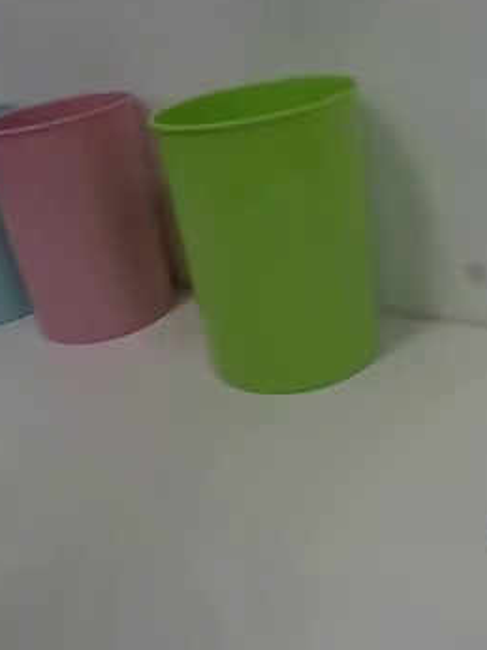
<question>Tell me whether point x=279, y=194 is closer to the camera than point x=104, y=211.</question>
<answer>Yes</answer>
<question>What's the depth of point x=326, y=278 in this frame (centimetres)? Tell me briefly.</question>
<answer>That's 54.3 cm.</answer>
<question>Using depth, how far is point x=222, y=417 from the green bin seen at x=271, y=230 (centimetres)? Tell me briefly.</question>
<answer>15.5 cm</answer>
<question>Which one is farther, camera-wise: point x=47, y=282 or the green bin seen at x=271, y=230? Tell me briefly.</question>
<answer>It's point x=47, y=282.</answer>
